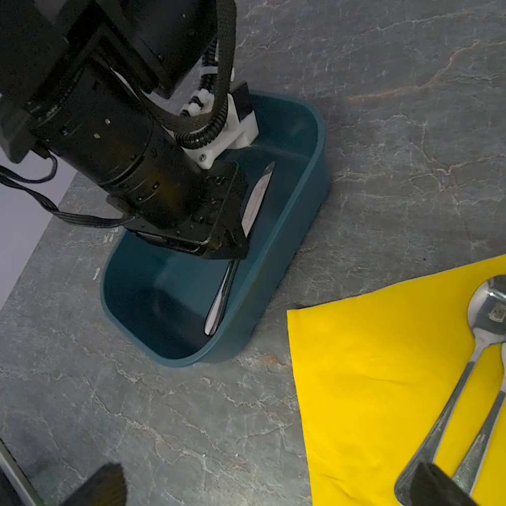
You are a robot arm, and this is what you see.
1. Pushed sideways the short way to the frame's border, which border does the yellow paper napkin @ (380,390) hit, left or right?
right
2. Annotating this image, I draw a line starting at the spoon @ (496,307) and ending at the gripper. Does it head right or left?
left
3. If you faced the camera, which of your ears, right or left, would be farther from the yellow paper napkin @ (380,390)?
right
